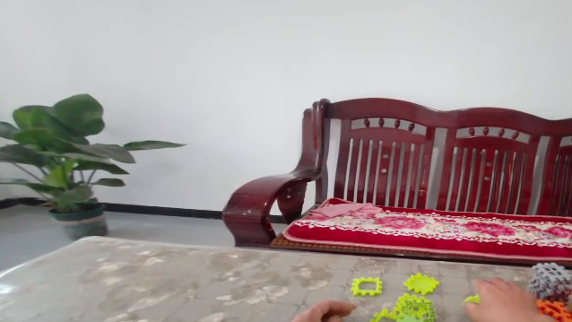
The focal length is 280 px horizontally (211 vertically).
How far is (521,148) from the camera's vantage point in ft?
3.414

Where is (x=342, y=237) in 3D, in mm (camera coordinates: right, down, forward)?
(157, 322, 897)

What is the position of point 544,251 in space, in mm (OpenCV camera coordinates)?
(769, 366, 631)

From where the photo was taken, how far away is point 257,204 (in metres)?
0.946

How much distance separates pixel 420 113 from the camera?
1214 mm

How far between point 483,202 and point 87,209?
1.974m

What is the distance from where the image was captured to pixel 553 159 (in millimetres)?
980

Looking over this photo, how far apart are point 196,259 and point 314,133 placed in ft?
2.922

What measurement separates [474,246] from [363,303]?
529 millimetres

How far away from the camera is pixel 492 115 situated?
108.6cm

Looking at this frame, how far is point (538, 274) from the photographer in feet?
1.027

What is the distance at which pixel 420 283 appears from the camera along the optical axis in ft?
1.442

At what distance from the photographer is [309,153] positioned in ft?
4.647

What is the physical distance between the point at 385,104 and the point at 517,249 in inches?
38.10

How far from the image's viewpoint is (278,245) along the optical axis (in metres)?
0.945

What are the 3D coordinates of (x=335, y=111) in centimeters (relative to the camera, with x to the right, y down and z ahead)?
(21.1, -30.3, 137.4)

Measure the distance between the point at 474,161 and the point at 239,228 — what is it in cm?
101.7

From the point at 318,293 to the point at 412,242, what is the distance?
1.499 ft
